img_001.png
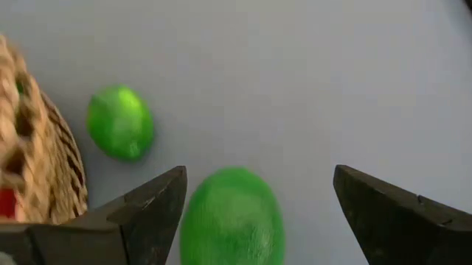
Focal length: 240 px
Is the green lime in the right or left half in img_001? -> left
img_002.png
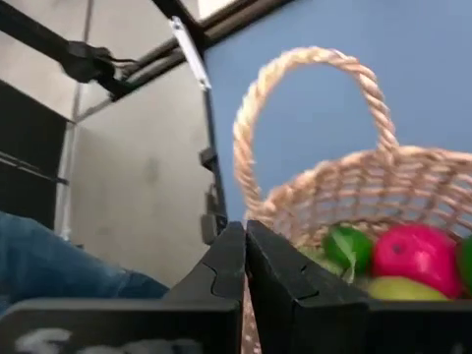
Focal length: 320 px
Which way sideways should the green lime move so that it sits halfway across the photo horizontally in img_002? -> left
